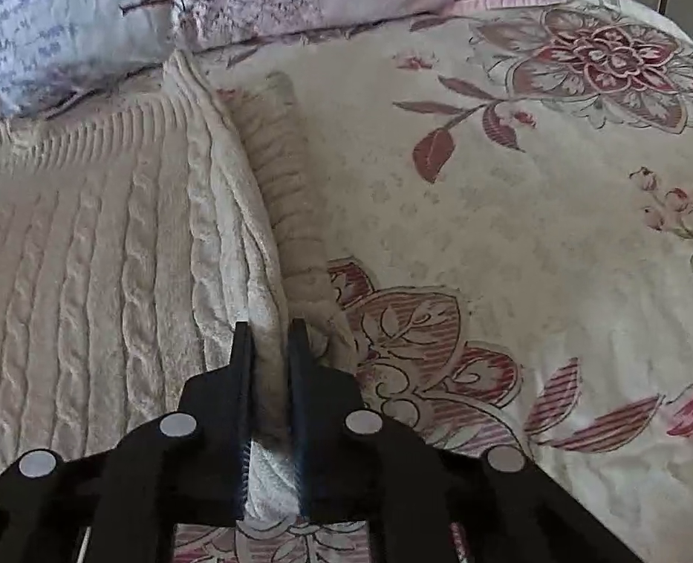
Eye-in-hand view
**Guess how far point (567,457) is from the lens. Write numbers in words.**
five inches

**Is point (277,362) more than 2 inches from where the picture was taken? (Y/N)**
Y

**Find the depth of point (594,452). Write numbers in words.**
five inches

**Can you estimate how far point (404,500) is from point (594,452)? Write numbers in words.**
four inches

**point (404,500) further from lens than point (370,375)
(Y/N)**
N

